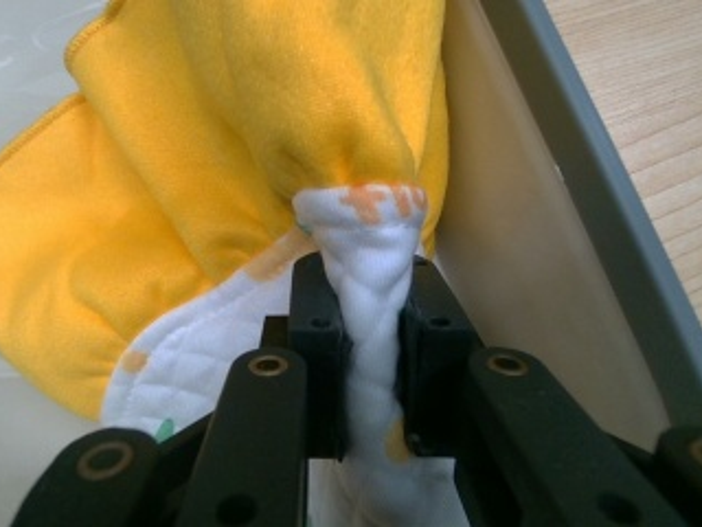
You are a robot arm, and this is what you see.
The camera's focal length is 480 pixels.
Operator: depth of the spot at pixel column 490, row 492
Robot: about 0.069 m
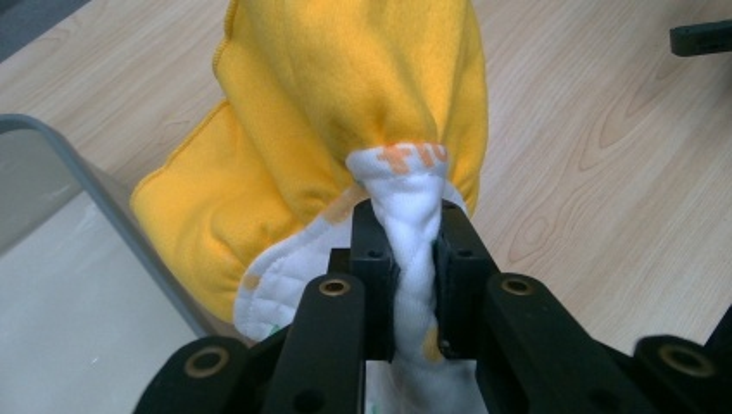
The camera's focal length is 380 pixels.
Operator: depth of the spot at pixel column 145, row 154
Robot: about 0.321 m
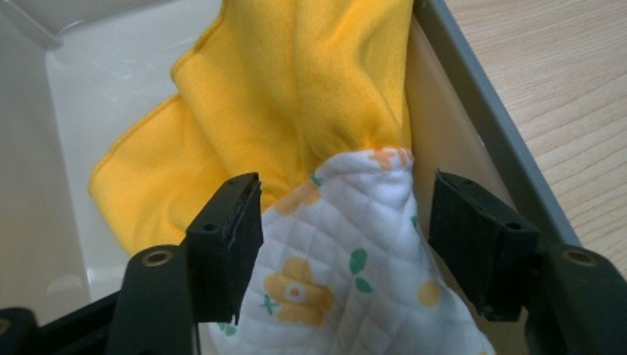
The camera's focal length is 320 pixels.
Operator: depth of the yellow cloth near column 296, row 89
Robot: about 0.095 m
